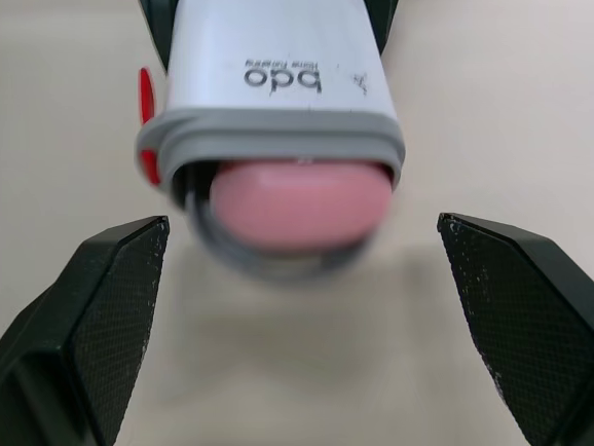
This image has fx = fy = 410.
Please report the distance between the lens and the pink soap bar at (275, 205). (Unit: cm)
9.1 centimeters
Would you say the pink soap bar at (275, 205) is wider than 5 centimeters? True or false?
false
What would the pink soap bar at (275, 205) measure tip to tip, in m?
0.044 meters
